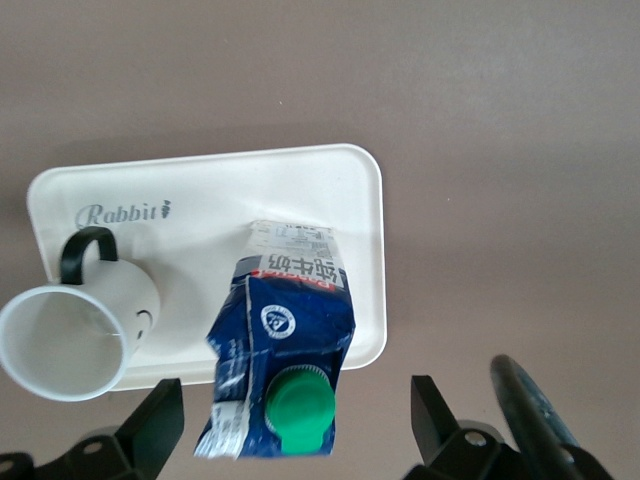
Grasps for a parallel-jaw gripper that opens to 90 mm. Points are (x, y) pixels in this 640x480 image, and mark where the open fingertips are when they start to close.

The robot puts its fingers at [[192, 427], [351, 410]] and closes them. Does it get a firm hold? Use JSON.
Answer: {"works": true}

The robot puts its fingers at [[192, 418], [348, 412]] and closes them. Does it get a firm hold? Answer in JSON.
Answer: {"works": true}

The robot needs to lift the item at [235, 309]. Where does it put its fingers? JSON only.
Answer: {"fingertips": [[186, 397], [358, 381]]}

